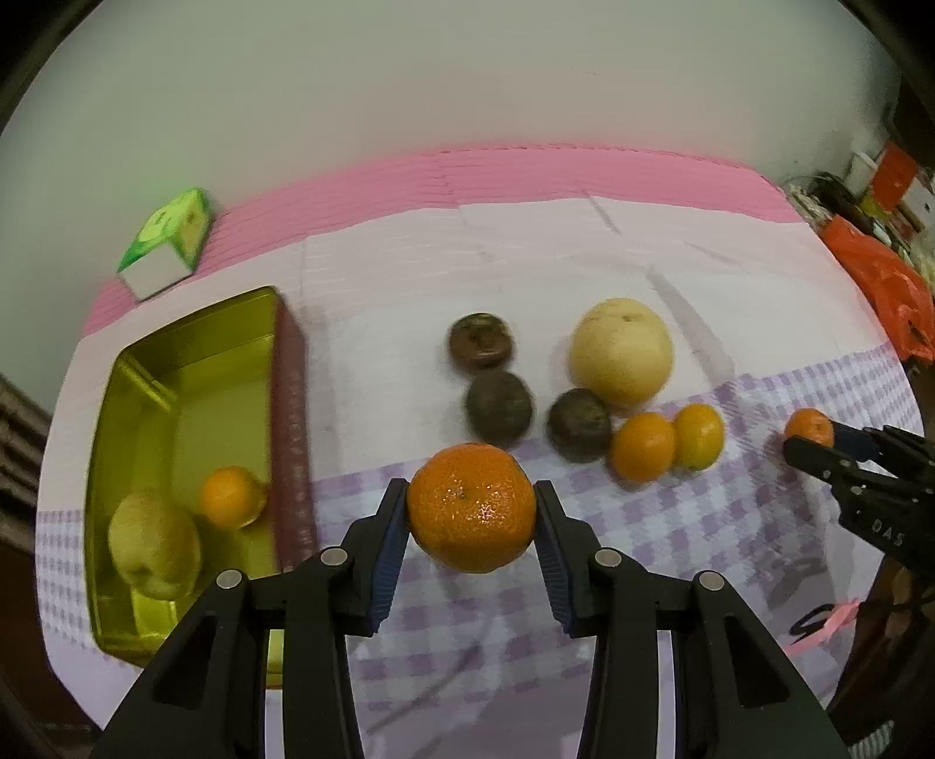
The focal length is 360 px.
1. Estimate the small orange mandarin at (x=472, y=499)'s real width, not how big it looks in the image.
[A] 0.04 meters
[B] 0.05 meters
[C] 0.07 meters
A
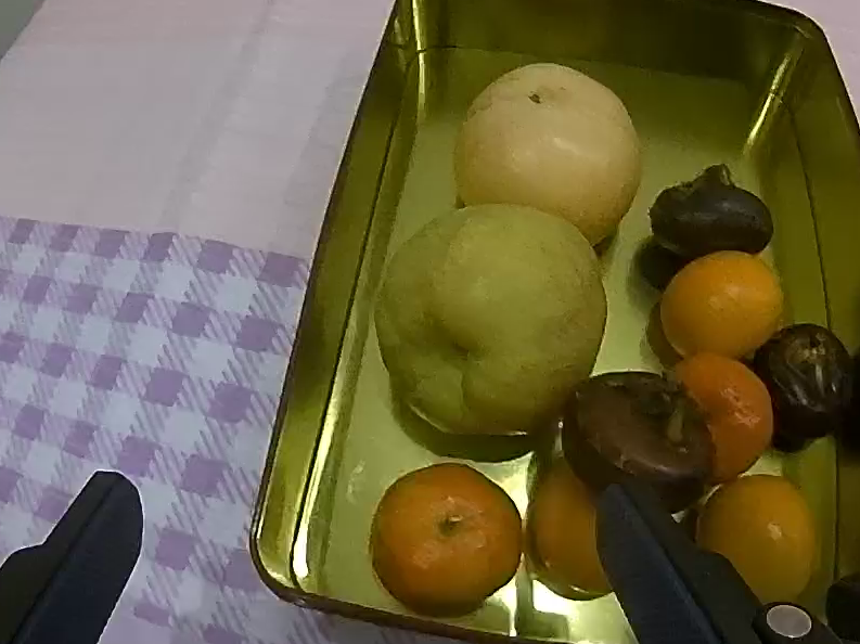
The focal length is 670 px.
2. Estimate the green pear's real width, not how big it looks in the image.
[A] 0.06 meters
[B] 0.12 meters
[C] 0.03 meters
A
